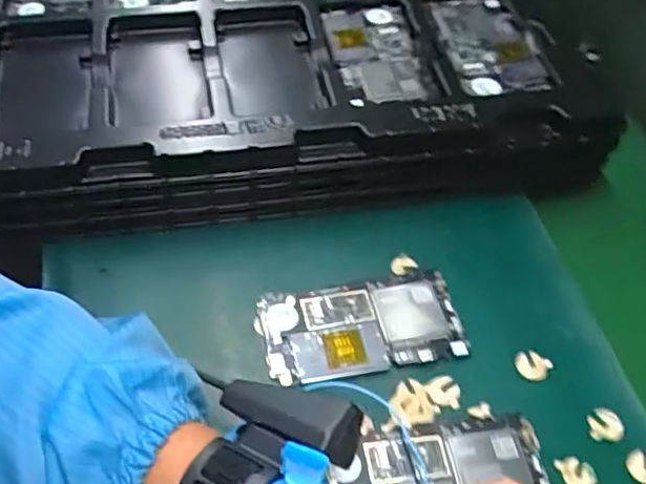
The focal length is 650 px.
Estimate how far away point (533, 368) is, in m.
0.40
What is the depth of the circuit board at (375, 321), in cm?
41.8
